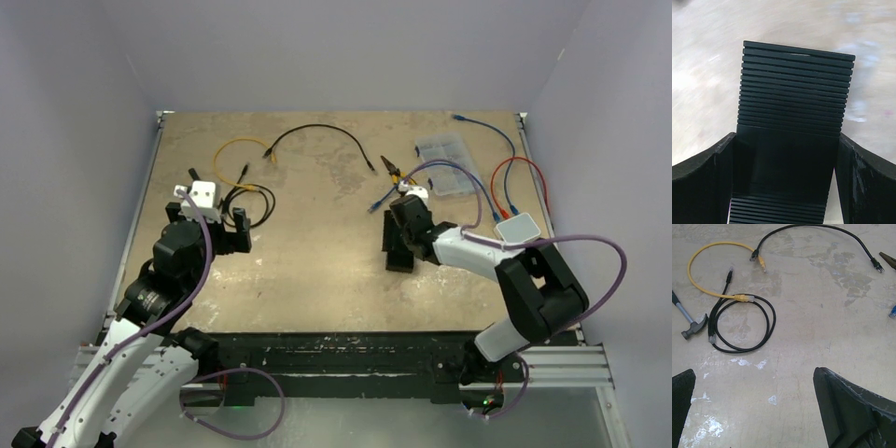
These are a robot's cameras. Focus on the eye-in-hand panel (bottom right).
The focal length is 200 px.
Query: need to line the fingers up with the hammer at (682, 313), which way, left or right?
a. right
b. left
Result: b. left
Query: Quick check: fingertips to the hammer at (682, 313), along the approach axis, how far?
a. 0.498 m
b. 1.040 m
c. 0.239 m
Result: c. 0.239 m
